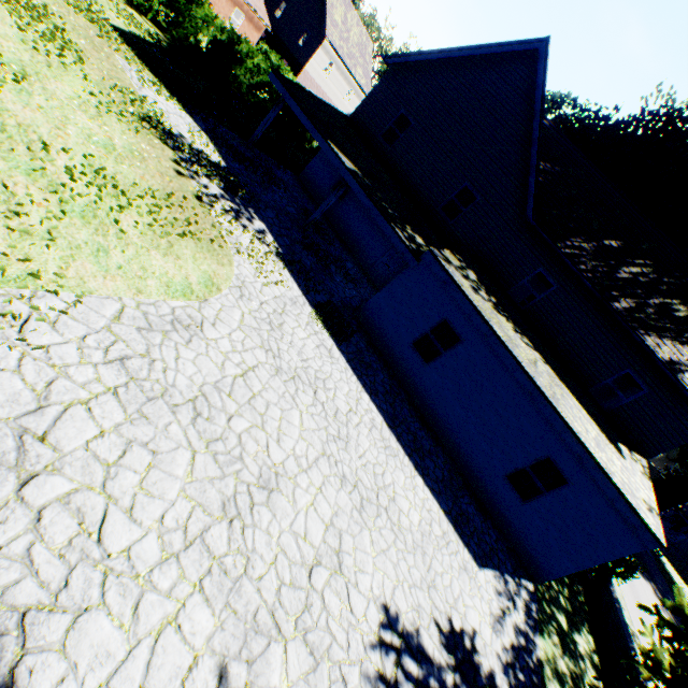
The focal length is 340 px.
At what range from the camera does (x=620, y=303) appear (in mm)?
13141

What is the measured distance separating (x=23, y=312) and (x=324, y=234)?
13070mm

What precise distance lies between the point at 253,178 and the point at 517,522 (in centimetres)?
1502

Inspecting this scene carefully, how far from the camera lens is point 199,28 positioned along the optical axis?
1716cm

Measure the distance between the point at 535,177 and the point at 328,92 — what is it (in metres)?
36.4

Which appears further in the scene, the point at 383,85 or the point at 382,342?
the point at 383,85

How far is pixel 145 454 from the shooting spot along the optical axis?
4148 mm

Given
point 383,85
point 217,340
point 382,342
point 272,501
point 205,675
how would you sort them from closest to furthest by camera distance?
1. point 205,675
2. point 272,501
3. point 217,340
4. point 382,342
5. point 383,85

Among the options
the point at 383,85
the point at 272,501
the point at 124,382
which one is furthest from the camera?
the point at 383,85

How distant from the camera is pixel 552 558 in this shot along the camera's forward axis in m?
10.1

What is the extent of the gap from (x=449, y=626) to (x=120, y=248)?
8924mm

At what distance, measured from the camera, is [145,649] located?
312 centimetres

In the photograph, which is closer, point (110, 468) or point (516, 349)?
point (110, 468)

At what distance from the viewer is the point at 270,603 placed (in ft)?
13.7

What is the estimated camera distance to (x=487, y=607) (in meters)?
7.55

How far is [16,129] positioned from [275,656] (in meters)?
8.75

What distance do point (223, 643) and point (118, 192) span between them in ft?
24.8

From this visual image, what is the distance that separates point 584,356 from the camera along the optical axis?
13.6 m

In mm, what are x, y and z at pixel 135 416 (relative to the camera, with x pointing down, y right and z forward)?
(915, -2624, 4340)

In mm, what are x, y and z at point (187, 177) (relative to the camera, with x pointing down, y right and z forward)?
(-4496, -4234, 9312)

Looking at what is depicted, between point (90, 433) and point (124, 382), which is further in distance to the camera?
point (124, 382)

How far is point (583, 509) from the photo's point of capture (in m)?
9.66

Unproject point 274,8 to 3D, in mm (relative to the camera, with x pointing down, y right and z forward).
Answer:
(-36865, -7609, 37750)
